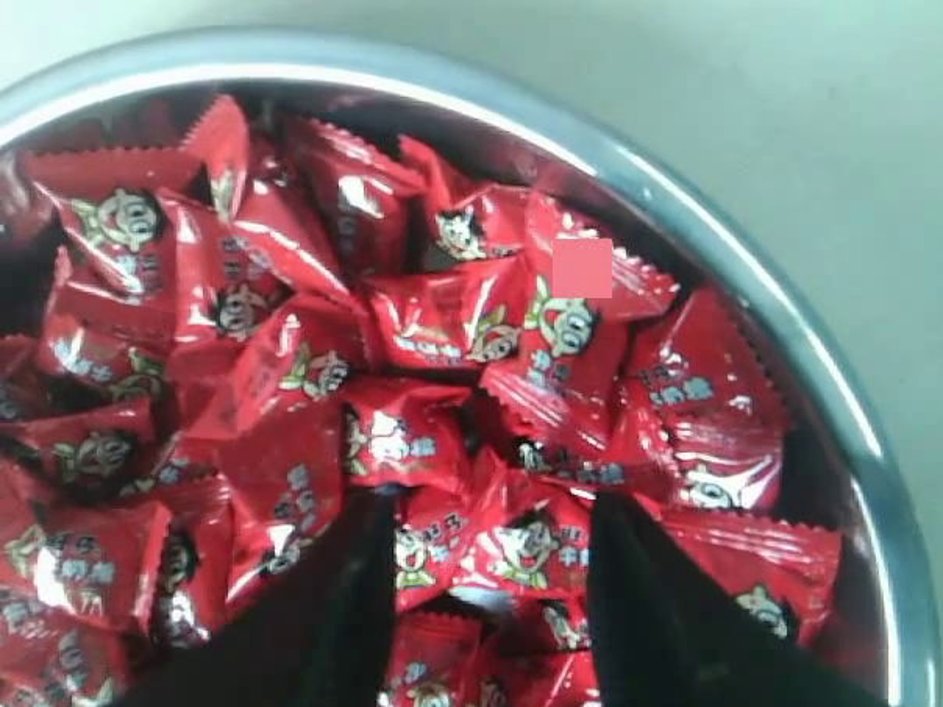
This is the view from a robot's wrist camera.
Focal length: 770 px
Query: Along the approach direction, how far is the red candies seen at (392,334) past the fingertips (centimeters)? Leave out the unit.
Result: 4.5
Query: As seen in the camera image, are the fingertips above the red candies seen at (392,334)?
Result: no
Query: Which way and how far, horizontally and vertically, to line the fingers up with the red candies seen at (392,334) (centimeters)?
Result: 2.0 to the left / 1.9 up
